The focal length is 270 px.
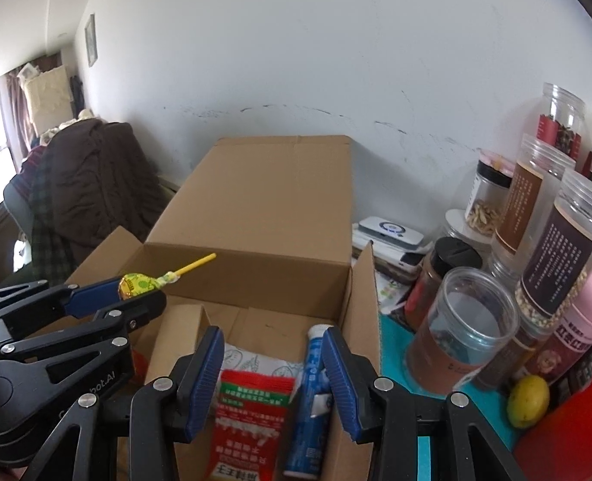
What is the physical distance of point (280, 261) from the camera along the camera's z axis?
0.255 metres

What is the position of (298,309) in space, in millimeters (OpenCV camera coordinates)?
(3, 76, 291)

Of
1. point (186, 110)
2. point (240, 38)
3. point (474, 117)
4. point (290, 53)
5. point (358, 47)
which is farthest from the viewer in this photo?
point (186, 110)

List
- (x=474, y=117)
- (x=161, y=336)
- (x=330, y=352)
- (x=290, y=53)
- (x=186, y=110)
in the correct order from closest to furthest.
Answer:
1. (x=330, y=352)
2. (x=161, y=336)
3. (x=474, y=117)
4. (x=290, y=53)
5. (x=186, y=110)

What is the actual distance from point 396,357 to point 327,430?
0.122 metres

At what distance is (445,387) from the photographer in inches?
7.49

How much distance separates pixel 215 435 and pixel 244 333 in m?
0.129

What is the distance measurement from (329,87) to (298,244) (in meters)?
0.281

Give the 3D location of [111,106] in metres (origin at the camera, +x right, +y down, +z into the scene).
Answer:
(-1.053, -0.824, 1.144)

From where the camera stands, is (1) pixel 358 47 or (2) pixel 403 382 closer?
(2) pixel 403 382

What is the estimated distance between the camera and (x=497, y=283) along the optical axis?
193 millimetres

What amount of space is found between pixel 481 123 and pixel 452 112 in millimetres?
41

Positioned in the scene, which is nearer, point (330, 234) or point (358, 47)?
point (330, 234)

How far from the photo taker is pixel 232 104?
536 mm

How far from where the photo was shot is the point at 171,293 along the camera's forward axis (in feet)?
1.032

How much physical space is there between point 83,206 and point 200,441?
2.181 ft

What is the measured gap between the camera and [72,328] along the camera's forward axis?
0.272 feet

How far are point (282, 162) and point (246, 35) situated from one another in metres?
0.318

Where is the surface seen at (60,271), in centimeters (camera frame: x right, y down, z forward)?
(-63.4, 7.0, 50.6)

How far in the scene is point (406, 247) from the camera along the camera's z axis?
1.154 ft

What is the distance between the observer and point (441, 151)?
1.015 ft

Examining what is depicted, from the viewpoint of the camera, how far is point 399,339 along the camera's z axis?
0.904 ft

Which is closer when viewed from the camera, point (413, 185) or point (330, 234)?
point (330, 234)
